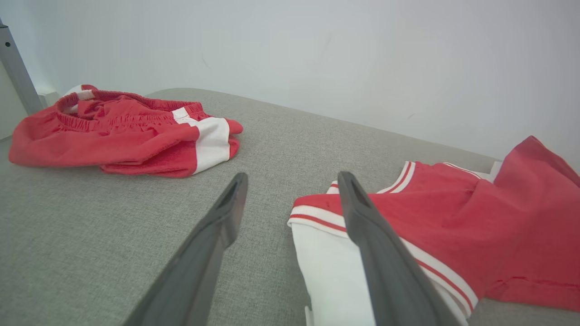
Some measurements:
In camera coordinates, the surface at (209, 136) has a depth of 250 millimetres.
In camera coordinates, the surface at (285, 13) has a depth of 522 millimetres.
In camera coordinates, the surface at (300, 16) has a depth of 521 millimetres.
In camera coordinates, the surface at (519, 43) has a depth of 473 millimetres.
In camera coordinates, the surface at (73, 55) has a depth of 653 millimetres.
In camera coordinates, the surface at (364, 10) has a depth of 495 millimetres.
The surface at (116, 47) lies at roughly 622 millimetres from the camera.
